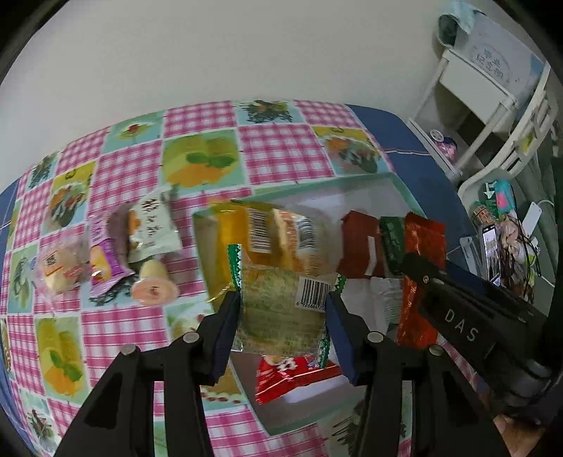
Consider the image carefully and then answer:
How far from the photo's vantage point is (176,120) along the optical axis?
300 millimetres

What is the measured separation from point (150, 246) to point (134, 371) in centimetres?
18.6

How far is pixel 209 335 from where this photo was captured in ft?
0.256

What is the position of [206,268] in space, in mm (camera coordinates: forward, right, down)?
(193, -69, 25)

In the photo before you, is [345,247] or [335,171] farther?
[335,171]

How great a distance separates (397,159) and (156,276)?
432mm

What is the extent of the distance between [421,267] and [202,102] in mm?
425

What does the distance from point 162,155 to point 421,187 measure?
1.466 ft

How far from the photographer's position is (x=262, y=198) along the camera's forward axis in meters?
0.238

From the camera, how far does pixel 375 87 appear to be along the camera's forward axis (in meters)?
0.382

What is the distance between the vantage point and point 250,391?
171mm

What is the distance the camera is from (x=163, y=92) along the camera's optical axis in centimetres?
27.9

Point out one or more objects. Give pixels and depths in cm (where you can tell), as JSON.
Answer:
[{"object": "pale green-edged snack packet", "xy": [281, 312], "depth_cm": 11.4}, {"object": "plain white wall", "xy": [140, 63]}, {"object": "pink gingham tablecloth", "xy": [267, 148], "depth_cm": 30.0}, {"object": "white box", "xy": [404, 197], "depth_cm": 28.9}]

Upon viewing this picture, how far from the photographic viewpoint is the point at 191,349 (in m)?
0.068

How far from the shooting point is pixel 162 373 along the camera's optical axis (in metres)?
0.061

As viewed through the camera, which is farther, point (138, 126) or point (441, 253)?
point (138, 126)

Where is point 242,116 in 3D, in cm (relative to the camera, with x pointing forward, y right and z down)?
(32.4, -6.6, -21.6)

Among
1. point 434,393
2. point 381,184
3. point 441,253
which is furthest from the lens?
point 381,184
